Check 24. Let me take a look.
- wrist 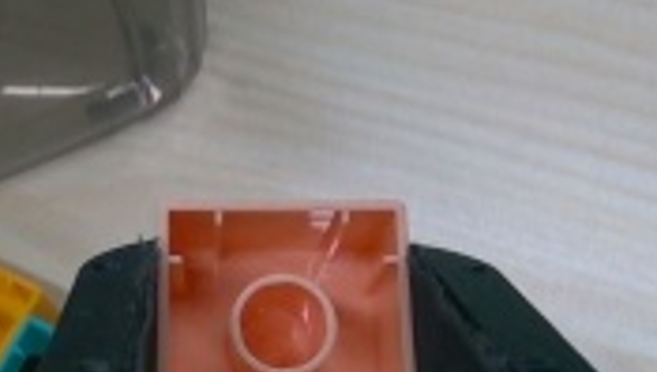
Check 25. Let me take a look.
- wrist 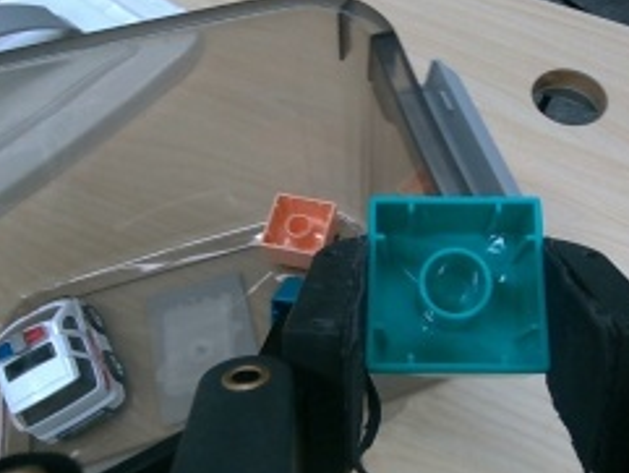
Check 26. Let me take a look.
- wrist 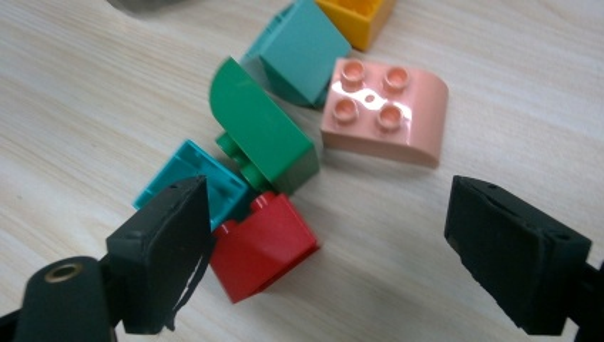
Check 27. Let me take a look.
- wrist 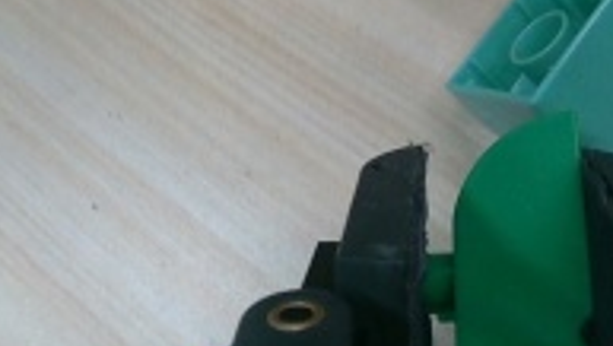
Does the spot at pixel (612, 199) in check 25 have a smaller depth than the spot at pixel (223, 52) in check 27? no
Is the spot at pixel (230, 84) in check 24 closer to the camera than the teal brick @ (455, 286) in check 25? no
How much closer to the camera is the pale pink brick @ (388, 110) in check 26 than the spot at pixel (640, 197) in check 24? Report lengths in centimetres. 9.8 cm
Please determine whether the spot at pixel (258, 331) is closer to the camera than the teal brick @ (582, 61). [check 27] yes
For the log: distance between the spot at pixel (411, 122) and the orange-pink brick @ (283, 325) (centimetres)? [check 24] 13.6 cm
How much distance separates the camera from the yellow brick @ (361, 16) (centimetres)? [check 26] 12.3 cm
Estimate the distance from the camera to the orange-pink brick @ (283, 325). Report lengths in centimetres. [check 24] 8.9 cm
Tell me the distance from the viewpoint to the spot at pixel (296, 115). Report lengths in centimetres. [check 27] 15.7 cm
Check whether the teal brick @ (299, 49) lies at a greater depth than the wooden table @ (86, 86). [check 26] no
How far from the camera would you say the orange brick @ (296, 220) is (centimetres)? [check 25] 29.8 cm
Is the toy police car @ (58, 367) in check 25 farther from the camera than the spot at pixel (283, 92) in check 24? yes
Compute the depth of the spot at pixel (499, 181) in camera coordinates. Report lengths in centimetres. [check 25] 19.2 cm
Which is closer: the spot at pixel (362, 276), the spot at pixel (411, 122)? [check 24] the spot at pixel (362, 276)
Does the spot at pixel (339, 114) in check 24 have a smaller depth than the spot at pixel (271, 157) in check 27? no
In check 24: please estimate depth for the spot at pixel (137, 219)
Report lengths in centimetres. 20.5 cm
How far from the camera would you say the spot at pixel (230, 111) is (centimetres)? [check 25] 26.3 cm
